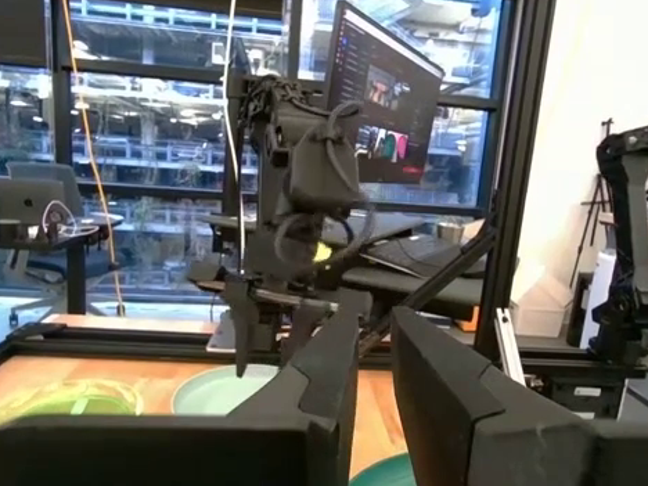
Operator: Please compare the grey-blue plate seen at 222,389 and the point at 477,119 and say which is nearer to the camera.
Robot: The grey-blue plate seen at 222,389.
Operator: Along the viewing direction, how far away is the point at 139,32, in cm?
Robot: 310 cm.
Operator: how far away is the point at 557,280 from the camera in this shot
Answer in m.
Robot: 3.35 m.
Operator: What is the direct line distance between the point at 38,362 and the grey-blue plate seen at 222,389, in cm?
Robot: 28 cm.
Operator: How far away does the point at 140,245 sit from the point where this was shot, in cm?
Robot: 332 cm.
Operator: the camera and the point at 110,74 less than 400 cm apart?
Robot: Yep.
